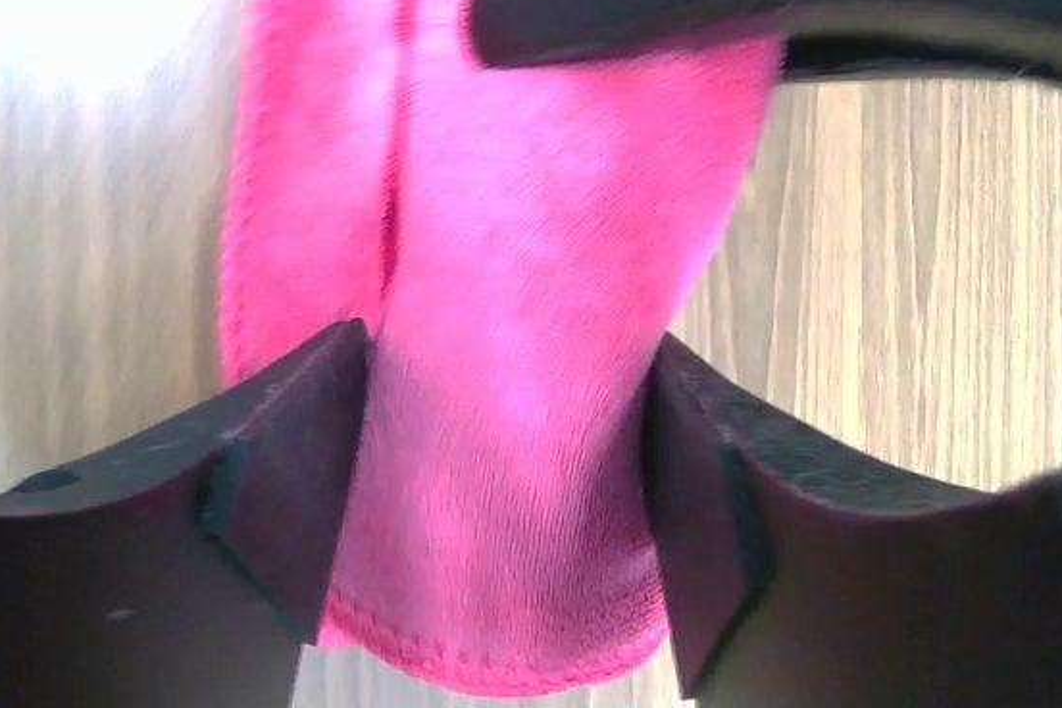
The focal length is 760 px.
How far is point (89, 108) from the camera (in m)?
0.133
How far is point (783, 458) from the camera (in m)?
0.080
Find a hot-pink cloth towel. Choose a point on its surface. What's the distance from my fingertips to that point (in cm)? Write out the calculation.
Where the fingertips would meet: at (493, 339), depth ≈ 14.9 cm
Hot-pink cloth towel: at (520, 226), depth ≈ 12.3 cm
Forward = object depth - fingertip depth = 12.3 - 14.9 = -2.6 cm
Right of the fingertips ≈ 0.5 cm
Down from the fingertips ≈ -2.1 cm
Total distance = √(forward² + right² + down²) = √((-2.6)² + 0.5² + (-2.1)²) = 3.4 cm
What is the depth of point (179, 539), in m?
0.071
